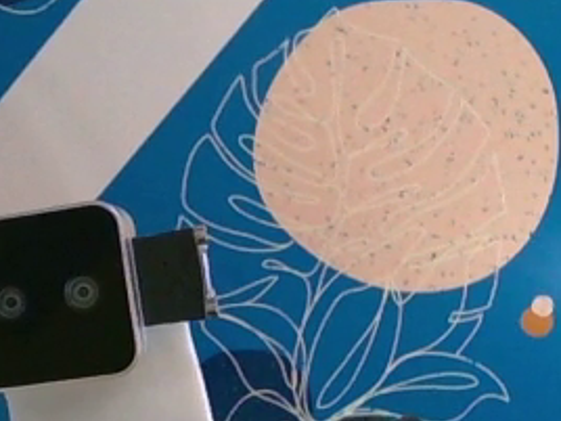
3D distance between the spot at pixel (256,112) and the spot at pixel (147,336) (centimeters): 49.3
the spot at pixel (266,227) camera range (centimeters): 67.3
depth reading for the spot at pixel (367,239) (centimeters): 68.3
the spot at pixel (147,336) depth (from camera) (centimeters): 19.3
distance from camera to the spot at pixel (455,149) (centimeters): 69.3
